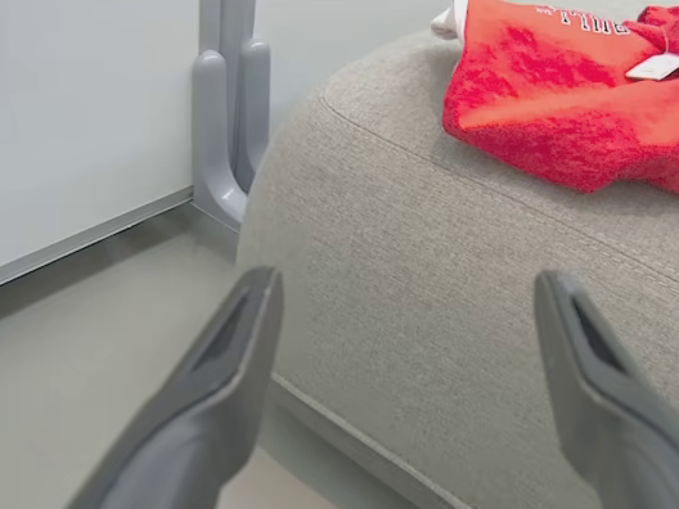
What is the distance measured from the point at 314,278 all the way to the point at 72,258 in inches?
16.36

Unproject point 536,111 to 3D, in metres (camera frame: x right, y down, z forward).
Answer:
(0.107, -0.078, 0.330)

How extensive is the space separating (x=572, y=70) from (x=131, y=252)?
558 millimetres

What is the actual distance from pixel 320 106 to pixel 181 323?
33.8 cm

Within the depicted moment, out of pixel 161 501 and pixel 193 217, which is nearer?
pixel 161 501

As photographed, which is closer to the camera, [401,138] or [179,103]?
[401,138]

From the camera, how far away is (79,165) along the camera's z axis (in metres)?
0.60

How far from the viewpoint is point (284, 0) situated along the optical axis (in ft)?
2.35

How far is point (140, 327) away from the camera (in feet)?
2.17

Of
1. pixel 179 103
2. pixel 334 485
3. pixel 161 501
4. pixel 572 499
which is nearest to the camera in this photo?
pixel 161 501

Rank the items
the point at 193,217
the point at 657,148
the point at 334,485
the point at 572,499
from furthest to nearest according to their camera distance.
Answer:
the point at 193,217
the point at 334,485
the point at 572,499
the point at 657,148

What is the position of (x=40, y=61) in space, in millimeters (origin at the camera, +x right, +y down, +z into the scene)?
(-242, -158, 525)

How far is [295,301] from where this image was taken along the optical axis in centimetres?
43.8

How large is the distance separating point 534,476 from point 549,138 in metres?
0.20

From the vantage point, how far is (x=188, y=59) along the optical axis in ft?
2.13

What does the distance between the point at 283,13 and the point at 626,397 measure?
2.346ft

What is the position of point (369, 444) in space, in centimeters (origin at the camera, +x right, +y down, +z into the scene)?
(2.3, 13.7, 45.2)

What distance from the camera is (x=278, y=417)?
0.60 meters

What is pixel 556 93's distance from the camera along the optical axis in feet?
1.12

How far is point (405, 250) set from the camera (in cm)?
37.2

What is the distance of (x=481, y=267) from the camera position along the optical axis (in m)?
0.35

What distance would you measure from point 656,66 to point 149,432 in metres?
0.35

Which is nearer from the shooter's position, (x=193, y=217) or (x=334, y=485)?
(x=334, y=485)
